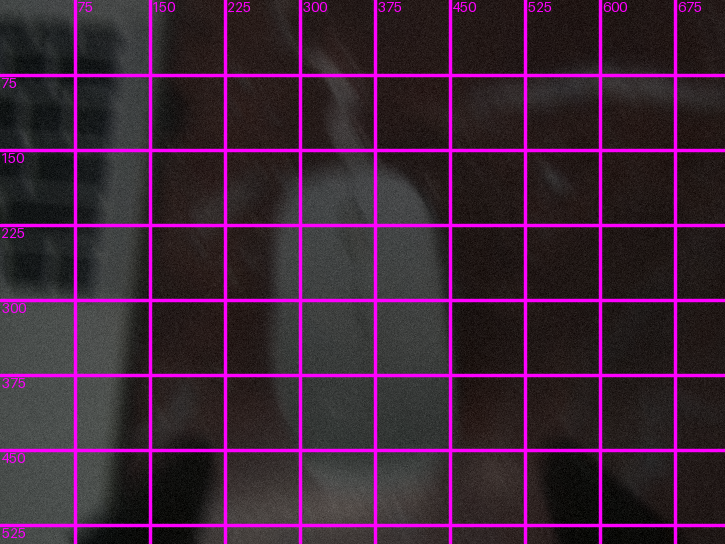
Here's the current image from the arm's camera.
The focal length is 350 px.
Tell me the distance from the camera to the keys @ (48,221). 0.143 metres
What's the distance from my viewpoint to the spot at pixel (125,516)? 0.070 metres
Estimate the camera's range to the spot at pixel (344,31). 0.145 metres
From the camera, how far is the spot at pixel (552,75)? 0.139 metres
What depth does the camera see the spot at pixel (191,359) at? 0.148 metres
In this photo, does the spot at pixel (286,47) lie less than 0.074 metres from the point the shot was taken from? nope
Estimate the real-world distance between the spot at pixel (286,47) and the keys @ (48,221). 0.116 metres
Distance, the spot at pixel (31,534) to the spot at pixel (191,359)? 0.082 metres
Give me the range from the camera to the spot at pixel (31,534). 0.142 metres
